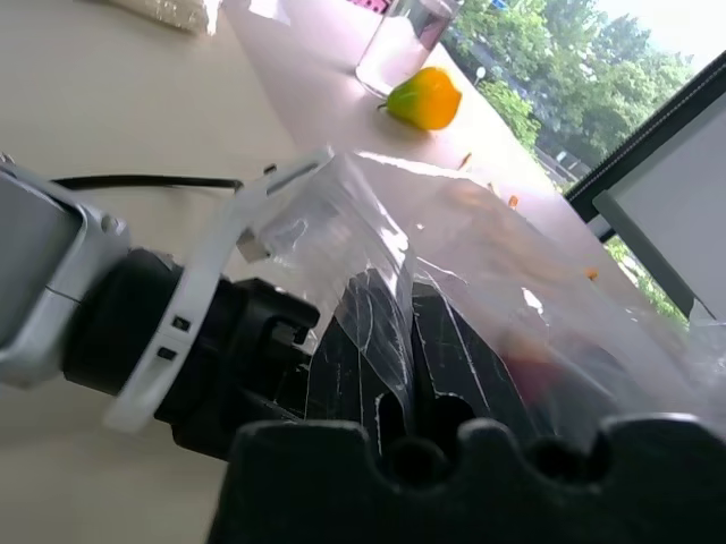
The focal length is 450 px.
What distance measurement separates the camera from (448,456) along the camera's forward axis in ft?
0.22

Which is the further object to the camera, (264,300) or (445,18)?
(445,18)

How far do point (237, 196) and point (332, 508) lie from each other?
13.0cm

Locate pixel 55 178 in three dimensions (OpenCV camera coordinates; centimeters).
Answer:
(-15.7, -4.9, 23.3)

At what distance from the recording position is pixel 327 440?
6.0 centimetres

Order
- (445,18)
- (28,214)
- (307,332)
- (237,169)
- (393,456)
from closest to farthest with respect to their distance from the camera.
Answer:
(393,456) → (28,214) → (307,332) → (237,169) → (445,18)

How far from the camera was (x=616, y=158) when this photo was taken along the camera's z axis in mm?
841

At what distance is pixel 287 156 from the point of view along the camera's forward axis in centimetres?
33.6

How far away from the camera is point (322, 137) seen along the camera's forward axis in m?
0.39

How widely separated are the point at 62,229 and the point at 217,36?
36.3cm

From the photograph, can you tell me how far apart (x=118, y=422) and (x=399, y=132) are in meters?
0.43

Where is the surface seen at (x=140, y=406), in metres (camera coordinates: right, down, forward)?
(-0.063, 0.039, 0.131)

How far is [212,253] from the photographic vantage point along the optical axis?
0.474 ft

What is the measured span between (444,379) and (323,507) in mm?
27

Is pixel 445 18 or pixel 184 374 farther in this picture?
pixel 445 18

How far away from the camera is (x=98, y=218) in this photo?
130 millimetres

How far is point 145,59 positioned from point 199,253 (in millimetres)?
271

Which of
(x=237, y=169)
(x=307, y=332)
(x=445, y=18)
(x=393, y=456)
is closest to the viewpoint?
(x=393, y=456)

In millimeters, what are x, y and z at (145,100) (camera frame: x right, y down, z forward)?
(-146, -119, 309)

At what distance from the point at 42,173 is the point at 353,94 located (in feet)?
1.11

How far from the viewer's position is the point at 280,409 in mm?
146

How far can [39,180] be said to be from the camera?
120mm

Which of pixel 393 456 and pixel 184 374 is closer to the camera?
pixel 393 456
